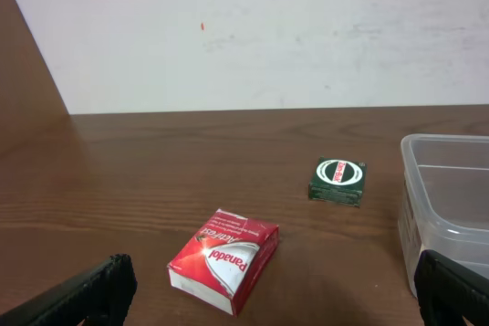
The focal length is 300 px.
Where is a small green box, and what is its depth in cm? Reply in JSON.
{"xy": [337, 183], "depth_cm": 35.2}
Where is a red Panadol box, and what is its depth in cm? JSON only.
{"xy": [215, 268], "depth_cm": 25.2}
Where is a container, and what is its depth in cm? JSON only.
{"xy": [479, 176], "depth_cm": 30.3}
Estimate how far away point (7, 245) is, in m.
0.345
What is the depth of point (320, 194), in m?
0.361
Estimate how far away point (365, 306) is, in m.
0.250
